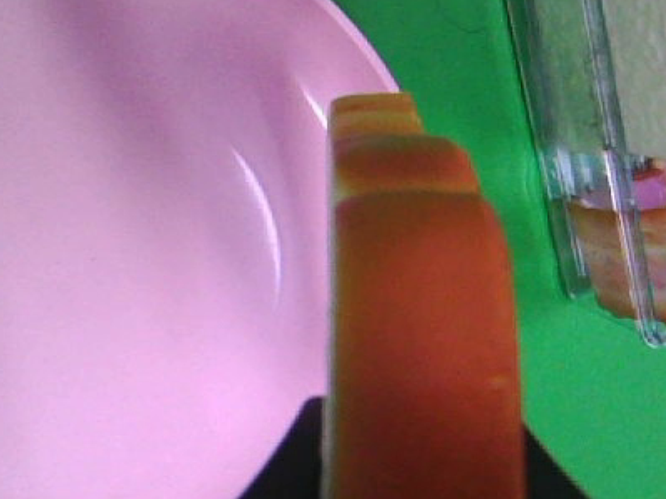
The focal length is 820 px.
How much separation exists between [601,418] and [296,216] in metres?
0.177

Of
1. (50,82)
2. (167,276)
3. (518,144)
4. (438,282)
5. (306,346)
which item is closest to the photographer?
(438,282)

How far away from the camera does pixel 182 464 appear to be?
0.258 metres

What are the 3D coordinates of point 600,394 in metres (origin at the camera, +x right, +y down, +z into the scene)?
(0.116, 0.063, 0.351)

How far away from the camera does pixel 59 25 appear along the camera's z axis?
0.227 meters

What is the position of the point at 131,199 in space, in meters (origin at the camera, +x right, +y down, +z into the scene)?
(-0.058, -0.014, 0.242)

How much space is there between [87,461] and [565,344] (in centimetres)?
19.1

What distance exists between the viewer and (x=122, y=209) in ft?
0.791

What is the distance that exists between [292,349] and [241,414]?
2.6 cm

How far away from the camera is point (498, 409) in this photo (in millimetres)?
76

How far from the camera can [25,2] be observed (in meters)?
0.221

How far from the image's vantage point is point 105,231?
240 mm

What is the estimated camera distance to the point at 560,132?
29.9 centimetres

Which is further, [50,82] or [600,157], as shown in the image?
[600,157]

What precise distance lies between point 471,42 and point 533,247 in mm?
85

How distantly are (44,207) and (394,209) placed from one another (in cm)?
17.0

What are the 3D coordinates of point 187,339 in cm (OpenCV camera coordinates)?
(-4.4, 2.7, 25.5)

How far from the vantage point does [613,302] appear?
11.88 inches

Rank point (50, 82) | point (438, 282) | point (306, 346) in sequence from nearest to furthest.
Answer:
point (438, 282), point (50, 82), point (306, 346)

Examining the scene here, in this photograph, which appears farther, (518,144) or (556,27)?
(518,144)

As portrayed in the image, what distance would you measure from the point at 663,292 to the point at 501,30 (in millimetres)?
112

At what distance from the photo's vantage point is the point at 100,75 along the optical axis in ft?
0.767

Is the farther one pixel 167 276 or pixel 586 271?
pixel 586 271
